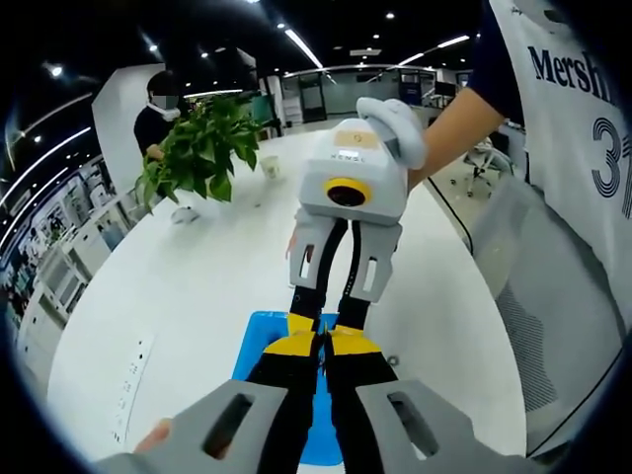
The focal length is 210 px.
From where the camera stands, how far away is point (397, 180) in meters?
0.112

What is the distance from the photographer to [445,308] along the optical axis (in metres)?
0.247

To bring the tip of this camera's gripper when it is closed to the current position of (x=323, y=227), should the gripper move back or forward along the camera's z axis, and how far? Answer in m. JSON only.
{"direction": "forward", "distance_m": 0.052}

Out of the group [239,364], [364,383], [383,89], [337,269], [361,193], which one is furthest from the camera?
[383,89]

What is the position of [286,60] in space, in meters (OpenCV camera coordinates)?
(-0.860, -4.697, 3.990)

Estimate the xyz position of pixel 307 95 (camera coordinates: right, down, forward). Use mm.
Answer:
(-347, -4251, 5166)

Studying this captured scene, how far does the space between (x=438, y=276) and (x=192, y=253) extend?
1.757 feet

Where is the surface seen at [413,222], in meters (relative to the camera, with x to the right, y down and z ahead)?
(0.202, -0.032, 0.415)

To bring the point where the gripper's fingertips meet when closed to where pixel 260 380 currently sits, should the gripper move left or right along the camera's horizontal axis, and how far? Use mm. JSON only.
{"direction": "left", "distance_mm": 25}

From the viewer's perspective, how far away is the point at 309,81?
16.027 feet

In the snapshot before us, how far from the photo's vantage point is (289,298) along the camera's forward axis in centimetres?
31.3

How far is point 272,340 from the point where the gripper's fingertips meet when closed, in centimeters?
17.4

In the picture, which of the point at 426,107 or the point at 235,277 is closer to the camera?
the point at 235,277

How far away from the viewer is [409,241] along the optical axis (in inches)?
14.65

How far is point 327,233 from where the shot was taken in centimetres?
16.5

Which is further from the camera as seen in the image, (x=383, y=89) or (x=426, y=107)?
(x=383, y=89)

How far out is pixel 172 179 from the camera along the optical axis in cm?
40.4

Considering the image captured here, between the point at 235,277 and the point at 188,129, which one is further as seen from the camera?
the point at 188,129

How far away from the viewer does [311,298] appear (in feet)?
0.502

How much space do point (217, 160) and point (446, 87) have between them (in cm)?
495.2

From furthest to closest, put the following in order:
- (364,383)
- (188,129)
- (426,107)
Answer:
(426,107) > (188,129) > (364,383)

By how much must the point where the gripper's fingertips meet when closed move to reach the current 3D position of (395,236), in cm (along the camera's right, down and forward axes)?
(5.6, -5.9, 4.0)

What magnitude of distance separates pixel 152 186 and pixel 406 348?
60.8 cm

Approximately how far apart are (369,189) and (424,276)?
0.827 feet

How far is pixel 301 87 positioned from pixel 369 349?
264.64 inches

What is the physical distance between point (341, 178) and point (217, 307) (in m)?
0.314

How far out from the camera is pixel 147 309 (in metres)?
0.313
